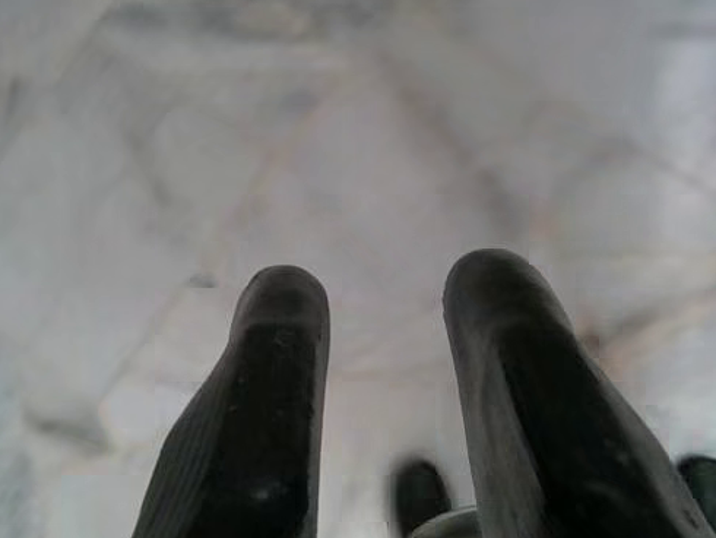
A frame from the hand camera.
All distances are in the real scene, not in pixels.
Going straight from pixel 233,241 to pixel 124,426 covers 10.0 inches.
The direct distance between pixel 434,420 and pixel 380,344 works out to 4.1 inches.
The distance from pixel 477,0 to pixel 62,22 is 22.8 inches.
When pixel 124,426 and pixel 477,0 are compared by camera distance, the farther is pixel 477,0.
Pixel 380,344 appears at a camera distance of 26.9 inches.
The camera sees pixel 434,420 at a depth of 26.1 inches.
